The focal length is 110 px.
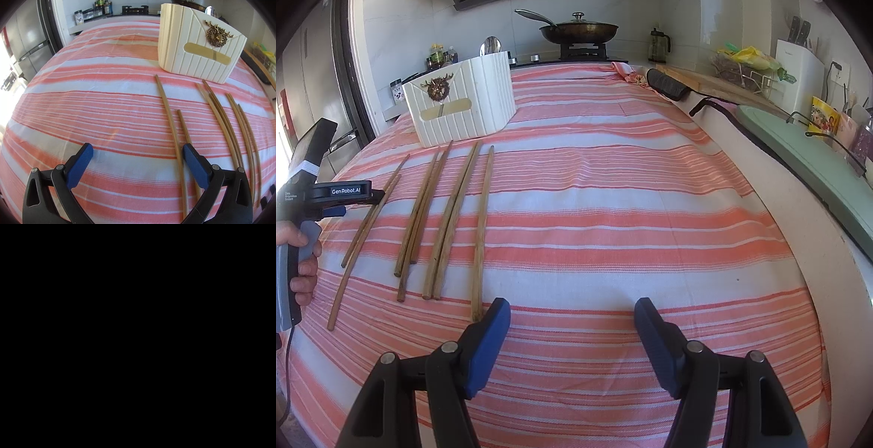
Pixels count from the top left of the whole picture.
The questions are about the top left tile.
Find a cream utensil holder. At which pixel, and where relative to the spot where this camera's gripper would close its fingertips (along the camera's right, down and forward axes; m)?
(198, 50), offset (0.098, -0.136, -0.005)

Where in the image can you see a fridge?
(25, 43)

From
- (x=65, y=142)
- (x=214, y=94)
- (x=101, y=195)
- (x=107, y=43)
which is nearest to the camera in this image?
(x=101, y=195)

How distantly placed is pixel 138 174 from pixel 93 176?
0.159 ft

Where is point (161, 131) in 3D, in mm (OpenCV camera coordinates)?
(28, 21, 120)

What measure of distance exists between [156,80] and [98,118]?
105mm

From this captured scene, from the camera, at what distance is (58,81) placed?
0.178 metres

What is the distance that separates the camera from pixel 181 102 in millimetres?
142

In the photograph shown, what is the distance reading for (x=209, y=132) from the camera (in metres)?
0.116

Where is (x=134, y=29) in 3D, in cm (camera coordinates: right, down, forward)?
(-1.0, -35.4, 34.4)

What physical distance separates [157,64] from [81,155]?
197 millimetres

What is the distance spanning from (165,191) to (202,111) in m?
0.116

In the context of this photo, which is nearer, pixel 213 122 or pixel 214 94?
pixel 213 122

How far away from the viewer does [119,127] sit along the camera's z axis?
124 mm

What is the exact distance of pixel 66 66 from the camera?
8.09 inches

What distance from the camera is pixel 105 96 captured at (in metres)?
0.149

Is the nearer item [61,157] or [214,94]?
[61,157]

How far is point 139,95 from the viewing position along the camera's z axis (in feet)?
0.486

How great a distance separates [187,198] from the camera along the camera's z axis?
0.077 m
